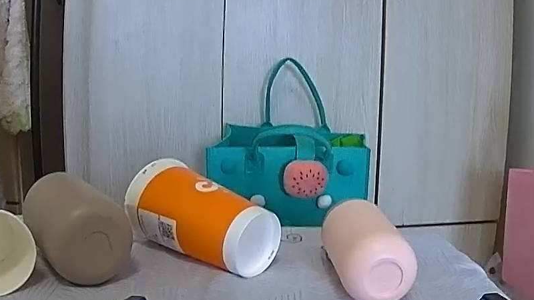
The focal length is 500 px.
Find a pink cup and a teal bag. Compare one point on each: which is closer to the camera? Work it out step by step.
Pink cup: pixel (374, 263), depth ~ 34.6 cm
Teal bag: pixel (300, 169), depth ~ 83.9 cm
Depths: 34.6 < 83.9
Answer: pink cup
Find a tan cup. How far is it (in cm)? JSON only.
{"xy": [81, 229], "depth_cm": 33.9}
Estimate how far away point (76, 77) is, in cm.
93.1
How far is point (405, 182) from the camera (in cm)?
112.4
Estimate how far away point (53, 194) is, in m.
0.370
